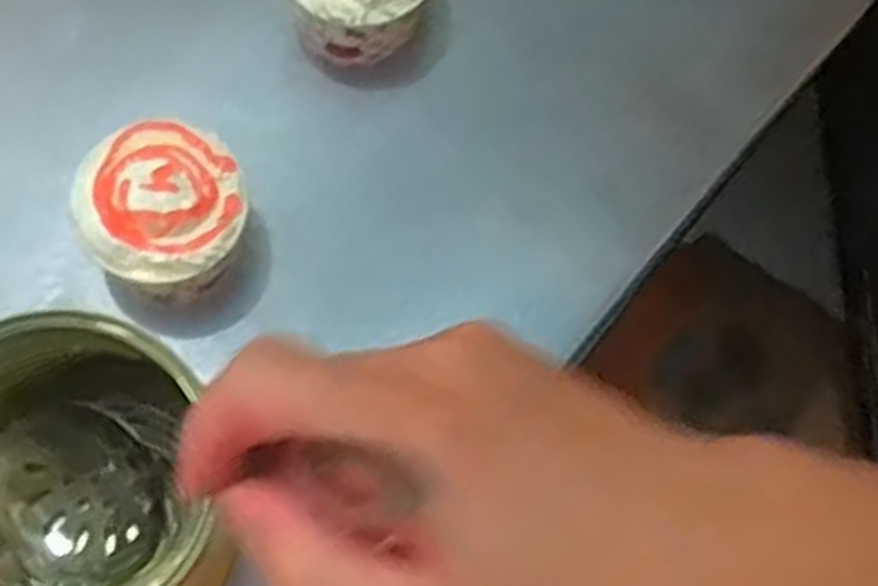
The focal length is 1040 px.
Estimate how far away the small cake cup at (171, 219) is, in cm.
50.6
